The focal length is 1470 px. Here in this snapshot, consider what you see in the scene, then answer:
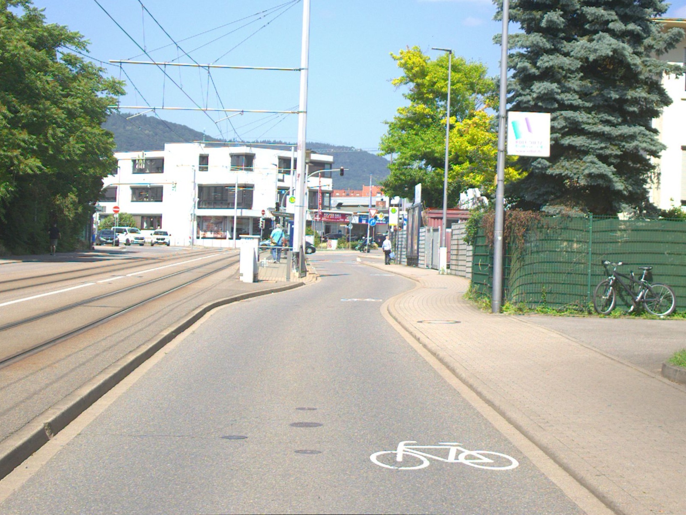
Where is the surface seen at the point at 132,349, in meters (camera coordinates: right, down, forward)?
(-2.51, 1.09, 17.52)

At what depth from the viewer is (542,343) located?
20.1 m

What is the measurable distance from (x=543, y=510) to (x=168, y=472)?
2522mm

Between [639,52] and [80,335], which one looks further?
[639,52]

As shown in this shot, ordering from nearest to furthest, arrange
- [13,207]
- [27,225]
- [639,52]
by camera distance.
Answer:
[639,52], [13,207], [27,225]

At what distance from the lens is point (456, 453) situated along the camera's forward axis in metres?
10.4

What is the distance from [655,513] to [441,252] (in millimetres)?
64533

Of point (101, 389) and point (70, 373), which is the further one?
point (70, 373)

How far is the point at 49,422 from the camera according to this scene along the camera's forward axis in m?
10.8

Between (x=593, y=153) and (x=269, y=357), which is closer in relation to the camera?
(x=269, y=357)

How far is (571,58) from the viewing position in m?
34.4

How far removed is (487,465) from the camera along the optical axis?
9839 millimetres

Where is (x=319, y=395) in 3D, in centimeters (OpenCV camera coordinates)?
(-22, 132, 1417)

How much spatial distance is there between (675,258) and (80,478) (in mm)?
20086

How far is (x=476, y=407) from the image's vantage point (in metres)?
13.3

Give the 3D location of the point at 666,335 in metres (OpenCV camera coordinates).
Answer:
(4.85, 1.16, 22.16)

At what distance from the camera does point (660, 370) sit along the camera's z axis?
638 inches

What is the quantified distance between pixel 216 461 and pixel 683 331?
1506 cm

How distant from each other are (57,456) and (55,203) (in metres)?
68.1

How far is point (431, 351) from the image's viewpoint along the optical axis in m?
19.6

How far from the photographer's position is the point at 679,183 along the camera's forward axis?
4055cm

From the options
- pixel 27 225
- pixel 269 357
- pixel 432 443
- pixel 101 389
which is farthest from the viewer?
pixel 27 225

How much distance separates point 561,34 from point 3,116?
32009 millimetres
